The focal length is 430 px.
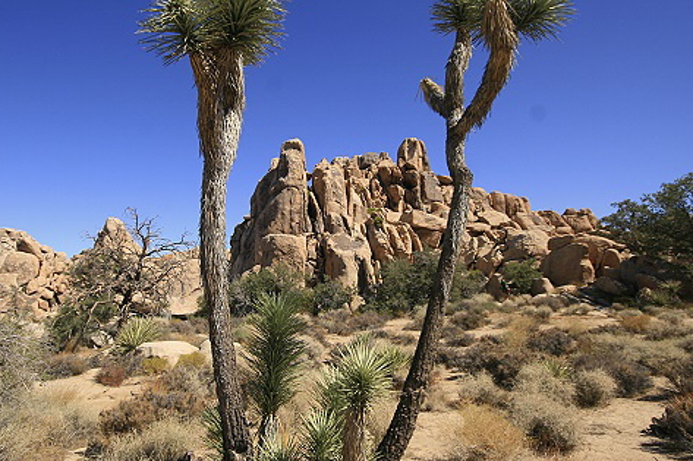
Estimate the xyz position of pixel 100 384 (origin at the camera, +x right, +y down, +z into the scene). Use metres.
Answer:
(-6.67, 4.17, 10.75)

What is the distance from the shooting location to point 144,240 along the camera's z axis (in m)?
16.3

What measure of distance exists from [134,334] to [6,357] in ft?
26.5

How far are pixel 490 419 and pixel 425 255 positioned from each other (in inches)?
920

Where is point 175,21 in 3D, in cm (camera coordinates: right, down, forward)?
(-190, -231, 458)

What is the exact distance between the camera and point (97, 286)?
623 inches

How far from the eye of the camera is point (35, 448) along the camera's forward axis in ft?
20.1

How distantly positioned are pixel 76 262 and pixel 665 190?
32817 mm

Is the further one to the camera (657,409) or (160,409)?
(657,409)

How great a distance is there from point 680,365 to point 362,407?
10.9 meters

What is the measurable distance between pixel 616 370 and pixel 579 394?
1.68 m

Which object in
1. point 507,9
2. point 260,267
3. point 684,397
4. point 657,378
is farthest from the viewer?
point 260,267

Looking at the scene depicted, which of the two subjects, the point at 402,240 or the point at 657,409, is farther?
the point at 402,240

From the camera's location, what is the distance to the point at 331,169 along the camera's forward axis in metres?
39.5

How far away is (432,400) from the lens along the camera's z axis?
983 centimetres

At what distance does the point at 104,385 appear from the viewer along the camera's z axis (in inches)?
417

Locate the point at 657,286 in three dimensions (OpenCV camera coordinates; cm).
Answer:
(1597, 296, 2448)

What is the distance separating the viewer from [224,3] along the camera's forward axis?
4.74 metres

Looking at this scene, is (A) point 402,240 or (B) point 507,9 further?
(A) point 402,240

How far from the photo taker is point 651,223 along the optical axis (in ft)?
90.9

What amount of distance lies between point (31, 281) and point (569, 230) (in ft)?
167

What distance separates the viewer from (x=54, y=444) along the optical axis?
6.56 m

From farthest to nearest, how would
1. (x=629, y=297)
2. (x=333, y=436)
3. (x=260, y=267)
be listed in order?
(x=260, y=267) → (x=629, y=297) → (x=333, y=436)
